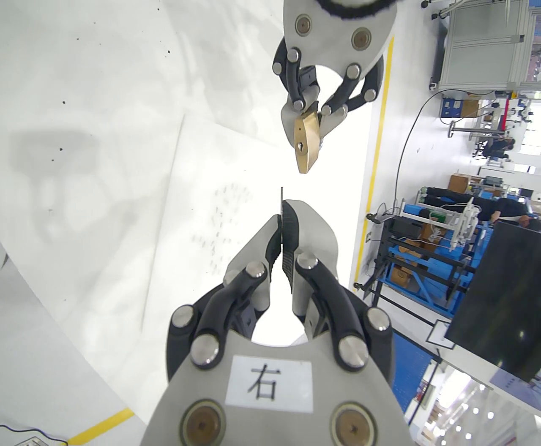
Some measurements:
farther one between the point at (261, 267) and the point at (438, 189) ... The point at (438, 189).
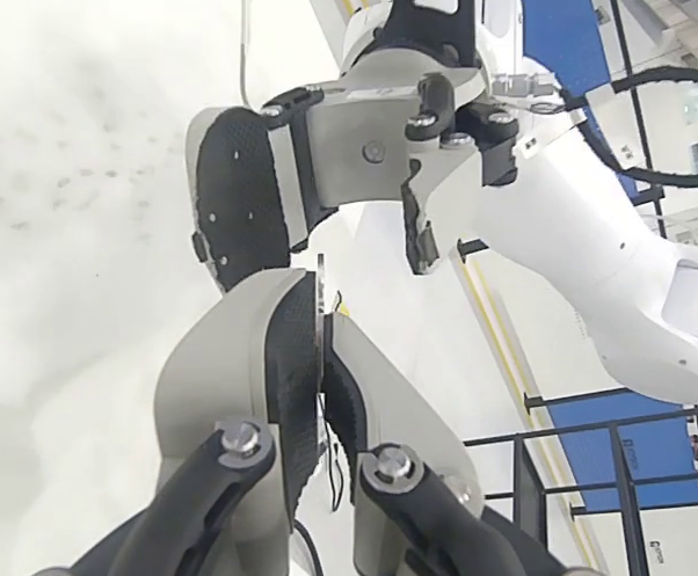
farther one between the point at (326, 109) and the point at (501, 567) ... The point at (326, 109).
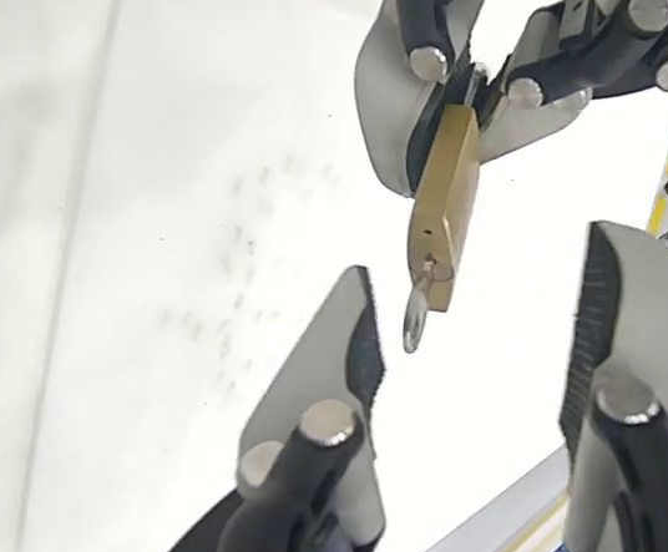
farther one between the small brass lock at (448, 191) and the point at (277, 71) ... The point at (277, 71).
